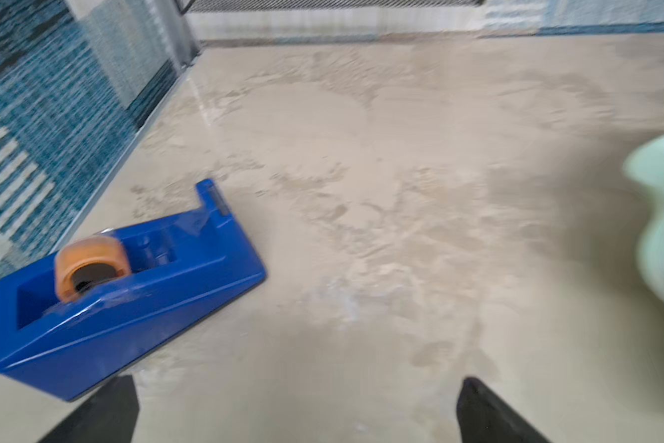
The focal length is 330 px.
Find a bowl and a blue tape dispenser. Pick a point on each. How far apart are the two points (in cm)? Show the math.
Bowl: at (661, 164), depth ~ 19.8 cm
Blue tape dispenser: at (123, 290), depth ~ 19.0 cm
Offset in the image plane ~ 32.2 cm
Depth offset = 19.8 - 19.0 = 0.8 cm
Straight-line distance = sqrt(offset in the image plane**2 + depth offset**2) = sqrt(32.2**2 + 0.8**2) = 32.2 cm
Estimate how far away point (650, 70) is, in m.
0.34
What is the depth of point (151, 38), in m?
0.50
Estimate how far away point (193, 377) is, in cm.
21.7
